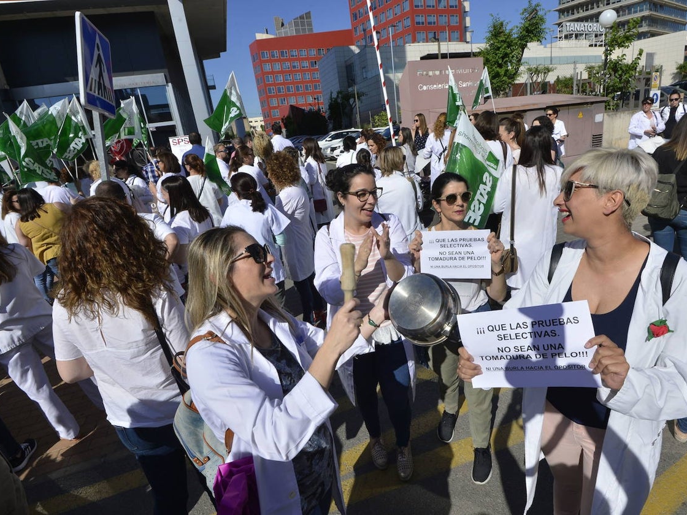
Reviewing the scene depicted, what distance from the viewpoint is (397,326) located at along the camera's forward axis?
162cm

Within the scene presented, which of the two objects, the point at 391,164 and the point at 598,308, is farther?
the point at 391,164

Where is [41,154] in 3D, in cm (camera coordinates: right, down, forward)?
(-498, -171, 667)

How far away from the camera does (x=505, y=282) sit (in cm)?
255

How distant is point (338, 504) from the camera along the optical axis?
78.6 inches

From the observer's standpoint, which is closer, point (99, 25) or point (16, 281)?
point (16, 281)

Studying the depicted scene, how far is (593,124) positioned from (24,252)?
1411 centimetres

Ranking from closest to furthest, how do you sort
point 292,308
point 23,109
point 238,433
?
point 238,433 < point 292,308 < point 23,109

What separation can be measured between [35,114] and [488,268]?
30.0 feet

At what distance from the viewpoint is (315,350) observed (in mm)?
2042

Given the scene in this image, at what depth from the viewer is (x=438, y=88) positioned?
15.3 metres

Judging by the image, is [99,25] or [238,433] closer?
[238,433]

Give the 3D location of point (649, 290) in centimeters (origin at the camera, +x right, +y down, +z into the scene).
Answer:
(115, 13, 148)

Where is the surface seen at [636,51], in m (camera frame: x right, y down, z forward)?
(40.56, -28.57, 54.39)

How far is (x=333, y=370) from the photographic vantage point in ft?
4.55

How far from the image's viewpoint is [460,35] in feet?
255

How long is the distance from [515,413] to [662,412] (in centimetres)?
196

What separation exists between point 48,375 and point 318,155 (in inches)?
214

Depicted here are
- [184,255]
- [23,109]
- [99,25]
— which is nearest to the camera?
[184,255]

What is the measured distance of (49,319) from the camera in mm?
3369

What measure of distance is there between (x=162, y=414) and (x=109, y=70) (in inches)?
133

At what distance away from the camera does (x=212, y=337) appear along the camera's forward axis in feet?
4.75

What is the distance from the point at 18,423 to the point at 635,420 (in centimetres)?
504
